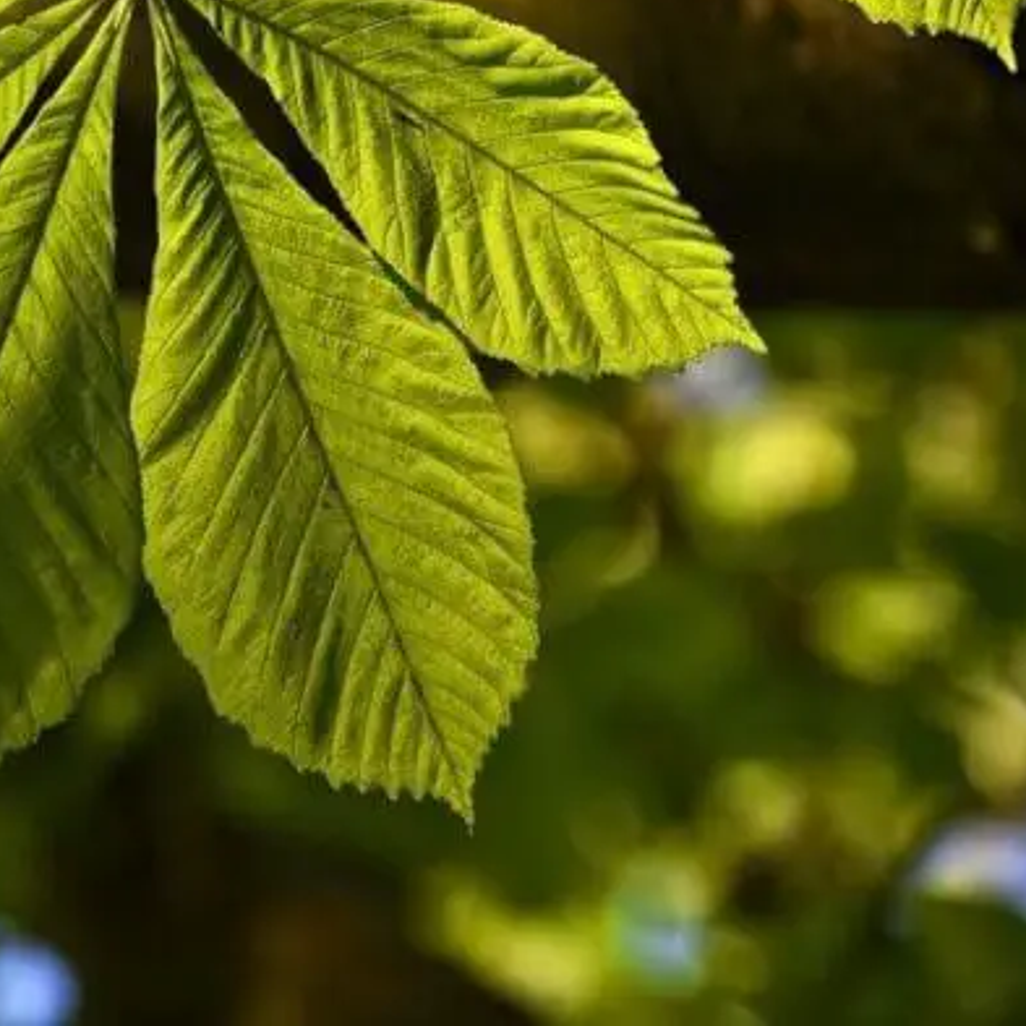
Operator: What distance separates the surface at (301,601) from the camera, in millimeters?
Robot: I'd estimate 675 millimeters.
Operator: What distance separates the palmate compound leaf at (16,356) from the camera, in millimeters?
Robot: I'd estimate 682 millimeters.
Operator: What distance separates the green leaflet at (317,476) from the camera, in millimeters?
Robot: I'd estimate 674 millimeters.
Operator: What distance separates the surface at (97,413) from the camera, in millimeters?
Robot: I'd estimate 684 millimeters.
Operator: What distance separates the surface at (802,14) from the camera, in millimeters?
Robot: I'd estimate 870 millimeters.
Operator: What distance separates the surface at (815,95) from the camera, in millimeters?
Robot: I'd estimate 874 millimeters.
